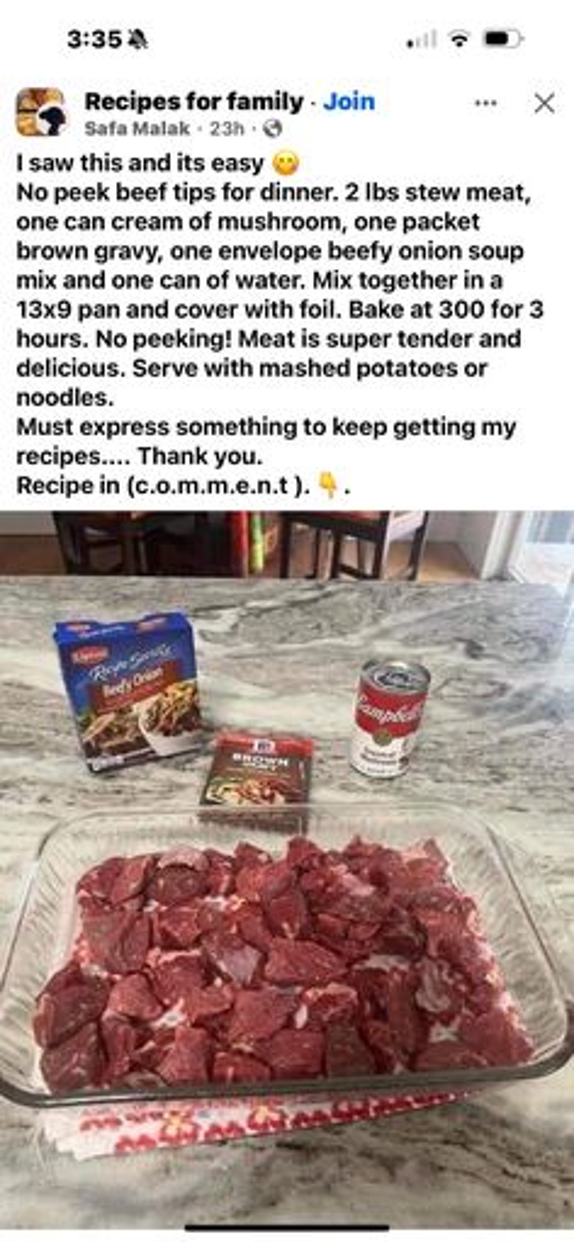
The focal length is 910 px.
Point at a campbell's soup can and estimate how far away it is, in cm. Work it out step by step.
Position in the image: (387, 715)
Edges: (373, 776), (400, 659)
Size in the image = √((400 - 373)² + (776 - 659)²) = 120 px
True size ≈ 9.4 cm
Distance = focal length × true size / size in the image = 910 × 9.4 / 120 = 71.3 cm
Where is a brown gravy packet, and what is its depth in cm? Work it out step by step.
Position in the image: (259, 771)
Edges: (207, 776), (310, 769)
Size in the image = √((310 - 207)² + (776 - 769)²) = 103 px
True size ≈ 8.4 cm
Distance = focal length × true size / size in the image = 910 × 8.4 / 103 = 74.2 cm
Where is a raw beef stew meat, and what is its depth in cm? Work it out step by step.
Position in the image: (273, 973)
Edges: (44, 988), (492, 963)
Size in the image = √((492 - 44)² + (988 - 963)²) = 449 px
True size ≈ 29.8 cm
Distance = focal length × true size / size in the image = 910 × 29.8 / 449 = 60.4 cm
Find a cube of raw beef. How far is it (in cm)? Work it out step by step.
Position in the image: (302, 963)
Edges: (268, 961), (346, 966)
Size in the image = √((346 - 268)² + (966 - 961)²) = 78 px
True size ≈ 5.2 cm
Distance = focal length × true size / size in the image = 910 × 5.2 / 78 = 60.7 cm
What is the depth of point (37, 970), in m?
0.594
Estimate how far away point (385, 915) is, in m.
0.634
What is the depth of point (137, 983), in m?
0.597
